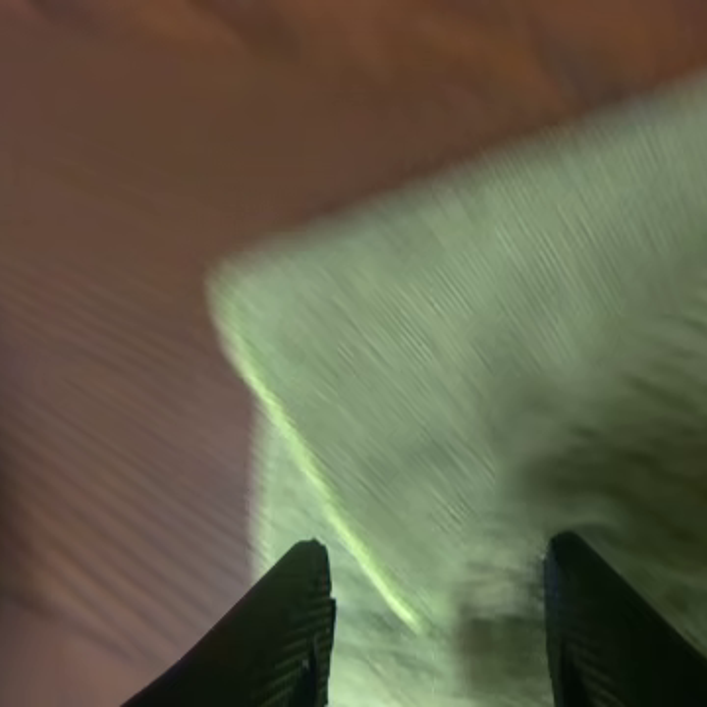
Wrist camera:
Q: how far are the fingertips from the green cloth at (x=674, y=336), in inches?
2.6 inches
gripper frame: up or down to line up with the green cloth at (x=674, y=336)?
up
